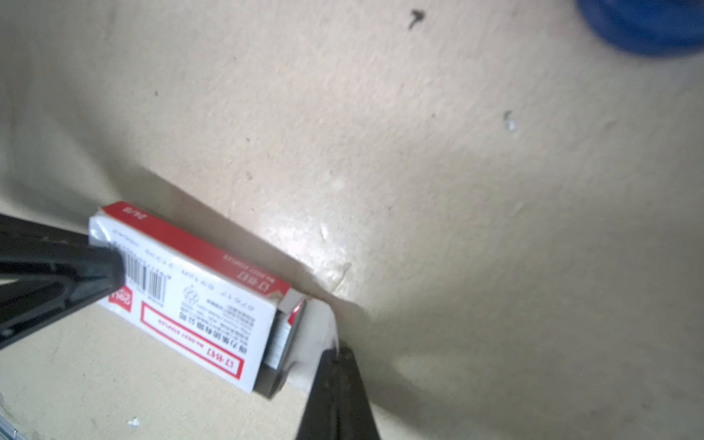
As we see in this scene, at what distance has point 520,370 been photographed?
85mm

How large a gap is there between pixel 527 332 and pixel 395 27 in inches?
3.30

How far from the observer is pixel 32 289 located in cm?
9.1

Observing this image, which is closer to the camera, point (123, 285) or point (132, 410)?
point (123, 285)

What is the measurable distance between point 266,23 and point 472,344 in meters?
0.106

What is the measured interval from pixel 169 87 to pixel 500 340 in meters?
0.129

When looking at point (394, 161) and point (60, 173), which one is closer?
point (394, 161)

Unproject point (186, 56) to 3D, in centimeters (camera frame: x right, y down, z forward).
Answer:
(-5.5, -5.1, 9.0)

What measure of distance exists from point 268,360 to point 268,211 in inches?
1.81

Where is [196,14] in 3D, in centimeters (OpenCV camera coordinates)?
(-4.9, -6.1, 8.6)

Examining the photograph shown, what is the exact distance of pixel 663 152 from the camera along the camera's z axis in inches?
2.57

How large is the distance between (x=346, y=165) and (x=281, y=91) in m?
0.029

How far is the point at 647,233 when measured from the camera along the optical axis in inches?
2.74

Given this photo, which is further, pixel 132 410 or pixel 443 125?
pixel 132 410

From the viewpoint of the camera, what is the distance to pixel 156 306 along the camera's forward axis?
9.9 cm

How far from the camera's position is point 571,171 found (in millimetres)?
71

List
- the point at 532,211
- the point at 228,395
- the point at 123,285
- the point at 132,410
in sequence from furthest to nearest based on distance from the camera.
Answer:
the point at 132,410
the point at 228,395
the point at 123,285
the point at 532,211

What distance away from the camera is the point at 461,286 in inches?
3.31

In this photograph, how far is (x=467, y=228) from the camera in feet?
0.262

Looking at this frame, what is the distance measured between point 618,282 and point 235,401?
13.5 centimetres

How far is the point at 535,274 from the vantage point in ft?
0.256

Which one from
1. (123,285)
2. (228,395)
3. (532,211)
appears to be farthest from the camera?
(228,395)

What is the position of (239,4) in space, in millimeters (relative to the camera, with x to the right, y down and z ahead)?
(-34, -60, 81)
